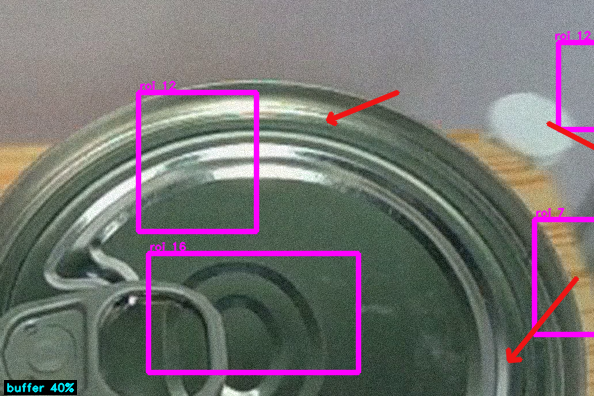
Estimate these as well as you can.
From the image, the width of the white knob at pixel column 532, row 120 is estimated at 4 cm.
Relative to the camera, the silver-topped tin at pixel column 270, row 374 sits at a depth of 11 cm.
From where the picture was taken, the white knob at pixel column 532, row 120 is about 37 cm away.
